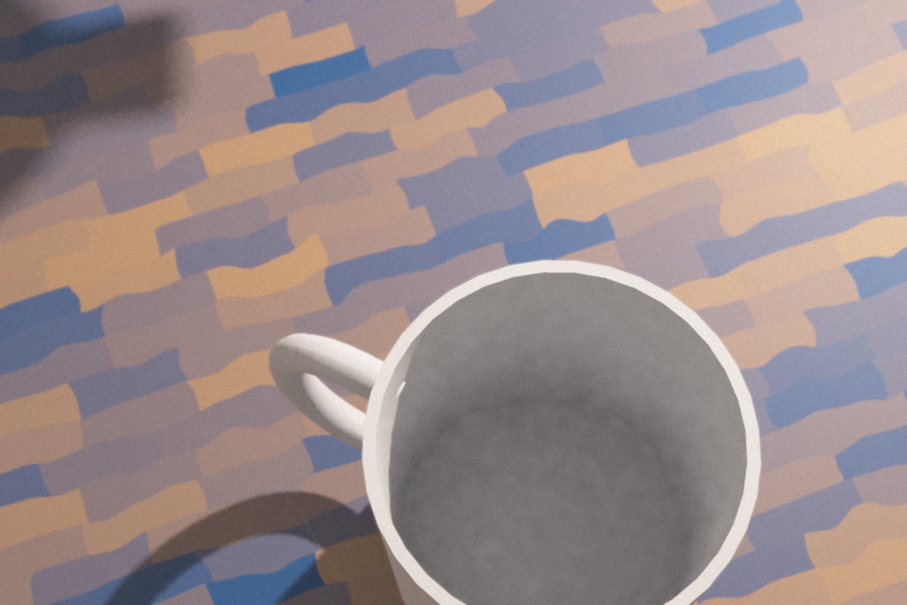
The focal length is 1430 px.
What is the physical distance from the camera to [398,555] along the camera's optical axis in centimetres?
31.4

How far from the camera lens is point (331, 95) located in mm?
475

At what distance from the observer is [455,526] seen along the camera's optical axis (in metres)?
0.419

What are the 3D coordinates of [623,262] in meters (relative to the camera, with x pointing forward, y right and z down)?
(0.452, 0.054, -0.013)

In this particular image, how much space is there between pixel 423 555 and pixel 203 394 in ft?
0.279

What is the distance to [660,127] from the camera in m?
0.468

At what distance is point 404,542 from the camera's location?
1.371ft

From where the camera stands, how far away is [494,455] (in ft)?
1.399

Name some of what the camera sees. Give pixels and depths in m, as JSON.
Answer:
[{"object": "mug", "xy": [545, 440], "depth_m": 0.428}]

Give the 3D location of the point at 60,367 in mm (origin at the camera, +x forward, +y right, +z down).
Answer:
(443, -122, 20)

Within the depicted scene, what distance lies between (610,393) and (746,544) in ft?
0.200

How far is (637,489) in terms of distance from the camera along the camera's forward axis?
0.422 m

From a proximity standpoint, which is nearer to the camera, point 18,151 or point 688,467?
point 688,467

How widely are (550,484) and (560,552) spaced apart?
20 millimetres

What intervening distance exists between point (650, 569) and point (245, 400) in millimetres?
132

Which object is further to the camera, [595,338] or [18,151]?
[18,151]

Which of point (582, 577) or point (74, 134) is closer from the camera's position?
point (582, 577)

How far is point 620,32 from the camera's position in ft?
1.578
